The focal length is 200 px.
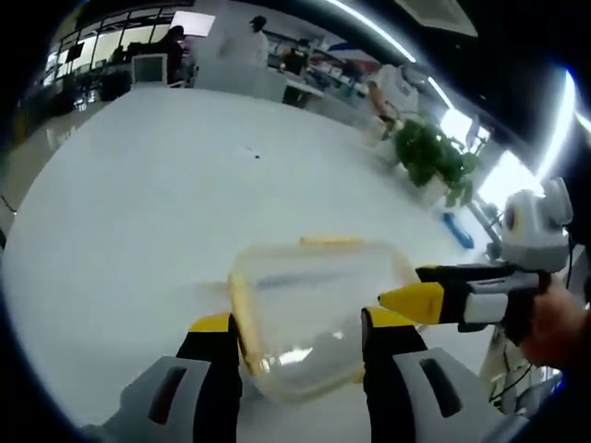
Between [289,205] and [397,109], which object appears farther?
[397,109]

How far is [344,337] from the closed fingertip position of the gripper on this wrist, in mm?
95

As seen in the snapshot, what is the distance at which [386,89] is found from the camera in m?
1.120

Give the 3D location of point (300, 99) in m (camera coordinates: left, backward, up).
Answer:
(0.008, -3.293, 2.400)

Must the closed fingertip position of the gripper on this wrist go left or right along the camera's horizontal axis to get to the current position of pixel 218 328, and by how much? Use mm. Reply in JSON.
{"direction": "left", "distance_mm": 39}

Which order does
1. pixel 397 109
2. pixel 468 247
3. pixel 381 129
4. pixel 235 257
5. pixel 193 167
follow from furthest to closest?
pixel 397 109 > pixel 381 129 > pixel 468 247 > pixel 193 167 > pixel 235 257

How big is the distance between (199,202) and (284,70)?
4.150 m

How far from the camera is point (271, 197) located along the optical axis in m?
0.288

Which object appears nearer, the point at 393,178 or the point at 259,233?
the point at 259,233

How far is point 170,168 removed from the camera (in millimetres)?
244

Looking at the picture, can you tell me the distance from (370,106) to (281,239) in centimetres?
144.3

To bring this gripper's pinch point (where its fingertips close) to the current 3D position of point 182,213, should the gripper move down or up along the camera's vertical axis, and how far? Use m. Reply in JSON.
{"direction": "up", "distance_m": 0.060}

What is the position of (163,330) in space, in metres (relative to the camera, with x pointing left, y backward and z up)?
(0.114, -0.114, -0.091)

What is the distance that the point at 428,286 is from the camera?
10.8 cm

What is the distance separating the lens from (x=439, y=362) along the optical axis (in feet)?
0.146

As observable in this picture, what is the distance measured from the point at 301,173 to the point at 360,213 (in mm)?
137

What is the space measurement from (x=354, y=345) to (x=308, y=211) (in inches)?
7.85

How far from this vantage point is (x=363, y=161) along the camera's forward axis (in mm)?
619

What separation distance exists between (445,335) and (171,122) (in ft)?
2.323

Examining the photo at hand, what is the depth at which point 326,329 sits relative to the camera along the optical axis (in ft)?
0.575

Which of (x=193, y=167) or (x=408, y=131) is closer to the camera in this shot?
(x=193, y=167)

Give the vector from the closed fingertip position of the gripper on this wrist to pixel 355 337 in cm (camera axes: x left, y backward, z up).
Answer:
(-6.0, -4.9, -7.0)

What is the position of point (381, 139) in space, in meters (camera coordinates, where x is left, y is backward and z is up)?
(-0.354, -0.754, 0.360)

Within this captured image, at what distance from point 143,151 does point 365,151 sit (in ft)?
2.432

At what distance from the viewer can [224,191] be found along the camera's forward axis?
0.843 ft

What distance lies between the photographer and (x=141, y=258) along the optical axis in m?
0.145

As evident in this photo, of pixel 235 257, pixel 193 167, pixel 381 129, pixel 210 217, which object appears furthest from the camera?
pixel 381 129
